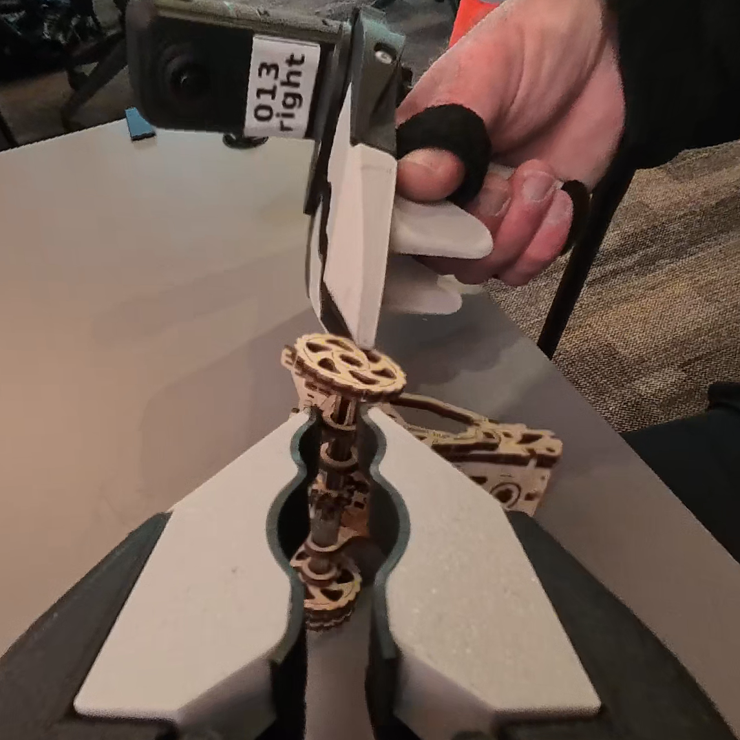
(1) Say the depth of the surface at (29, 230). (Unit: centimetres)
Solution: It's 35.2 cm away.
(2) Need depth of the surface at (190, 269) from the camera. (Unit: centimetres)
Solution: Somewhere near 32.4 cm.
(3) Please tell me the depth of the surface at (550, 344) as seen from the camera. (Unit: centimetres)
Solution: 78.4 cm or so.
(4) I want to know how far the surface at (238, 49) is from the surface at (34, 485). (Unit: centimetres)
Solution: It comes to 20.7 cm.
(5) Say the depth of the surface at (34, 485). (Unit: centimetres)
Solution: Close to 22.4 cm.
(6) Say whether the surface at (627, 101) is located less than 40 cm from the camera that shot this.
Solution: Yes
